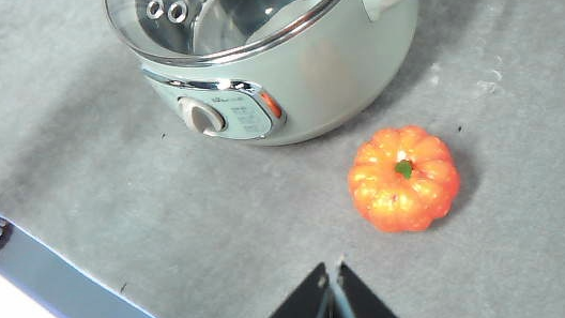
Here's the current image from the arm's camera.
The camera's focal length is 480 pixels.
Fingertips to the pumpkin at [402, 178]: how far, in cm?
I'd put it at 22 centimetres.
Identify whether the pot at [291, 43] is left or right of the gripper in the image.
Pretty sure it's left.
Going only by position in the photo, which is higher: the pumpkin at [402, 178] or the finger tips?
In the photo, the pumpkin at [402, 178] appears higher than the finger tips.
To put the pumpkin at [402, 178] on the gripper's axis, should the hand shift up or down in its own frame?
Shift down.
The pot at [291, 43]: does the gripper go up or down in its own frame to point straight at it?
Shift up.
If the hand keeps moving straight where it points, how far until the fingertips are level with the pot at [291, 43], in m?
0.22 metres more.
